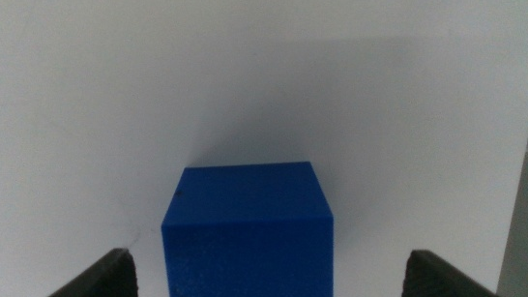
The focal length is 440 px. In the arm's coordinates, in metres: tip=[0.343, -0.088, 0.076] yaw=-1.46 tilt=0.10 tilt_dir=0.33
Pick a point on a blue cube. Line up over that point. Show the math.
Blue cube: at (249, 247)
Going straight down, the gripper lands at: (270, 249)
Gap right in the image ≈ -0.006 m
Gap up in the image ≈ 0.001 m
Image right, in the arm's axes = (cos(yaw), sin(yaw)) = (cos(-1.46), sin(-1.46)) = (0.111, -0.994)
Image up, in the arm's axes = (-sin(yaw), cos(yaw)) = (0.994, 0.111)
Move = gap right × image right + gap up × image up = -0.006 × (0.111, -0.994) + 0.001 × (0.994, 0.111) = (0.000, 0.006) m
New position = tip + move = (0.343, -0.088) + (0.000, 0.006) = (0.343, -0.082) m
Distance to move = √(0.000² + 0.006²) = 0.006 m
Lined up already (within 0.02 m)? 0.006 < 0.02, so yes
